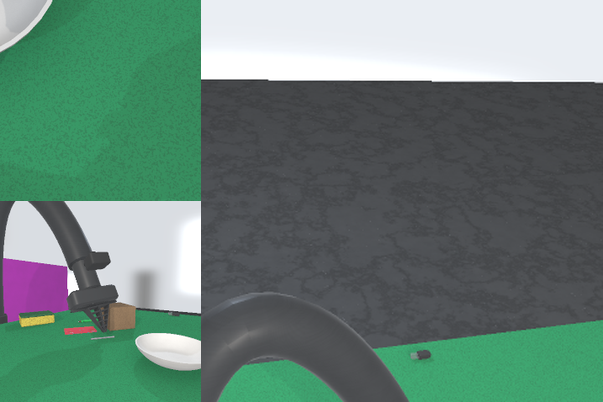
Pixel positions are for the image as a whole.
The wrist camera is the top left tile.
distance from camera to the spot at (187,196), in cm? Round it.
16 centimetres
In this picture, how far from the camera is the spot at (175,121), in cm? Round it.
17 centimetres
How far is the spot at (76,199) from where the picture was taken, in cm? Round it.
15 centimetres
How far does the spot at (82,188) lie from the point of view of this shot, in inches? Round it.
6 inches
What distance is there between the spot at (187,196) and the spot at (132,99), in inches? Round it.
2 inches
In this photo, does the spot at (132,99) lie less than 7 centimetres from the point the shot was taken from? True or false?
False
